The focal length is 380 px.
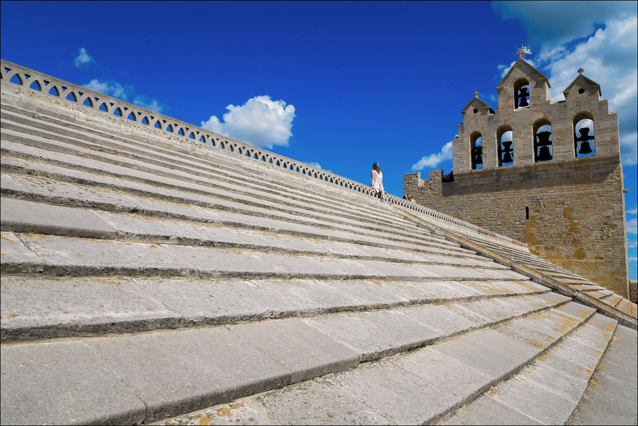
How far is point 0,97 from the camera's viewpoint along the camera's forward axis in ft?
15.8

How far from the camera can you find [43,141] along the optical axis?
364cm

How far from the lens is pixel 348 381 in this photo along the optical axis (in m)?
1.70

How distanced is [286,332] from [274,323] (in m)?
0.10

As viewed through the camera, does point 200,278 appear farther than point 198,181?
No

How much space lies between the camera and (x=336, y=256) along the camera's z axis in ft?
12.0

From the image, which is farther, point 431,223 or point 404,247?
point 431,223

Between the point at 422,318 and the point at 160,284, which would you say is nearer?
the point at 160,284

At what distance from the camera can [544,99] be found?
1947 cm

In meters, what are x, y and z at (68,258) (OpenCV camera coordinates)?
(-1.15, 0.21, 1.73)

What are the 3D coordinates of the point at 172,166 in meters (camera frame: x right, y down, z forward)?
(-1.93, -0.61, 4.95)

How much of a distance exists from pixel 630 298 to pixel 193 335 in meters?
21.5

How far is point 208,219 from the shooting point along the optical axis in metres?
3.22

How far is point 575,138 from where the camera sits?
62.4 feet

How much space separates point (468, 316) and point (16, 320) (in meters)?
3.17

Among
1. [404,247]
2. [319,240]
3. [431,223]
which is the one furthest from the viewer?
[431,223]

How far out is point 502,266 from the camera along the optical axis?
295 inches

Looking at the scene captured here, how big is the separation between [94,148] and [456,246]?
267 inches

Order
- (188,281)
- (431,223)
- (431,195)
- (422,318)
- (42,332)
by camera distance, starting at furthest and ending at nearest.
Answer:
(431,195) → (431,223) → (422,318) → (188,281) → (42,332)

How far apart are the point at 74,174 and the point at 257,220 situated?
5.34ft

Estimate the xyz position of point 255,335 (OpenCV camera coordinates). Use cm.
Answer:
(-30, 57, 175)

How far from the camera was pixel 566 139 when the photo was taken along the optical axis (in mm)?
18859

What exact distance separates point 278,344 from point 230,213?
7.43 feet
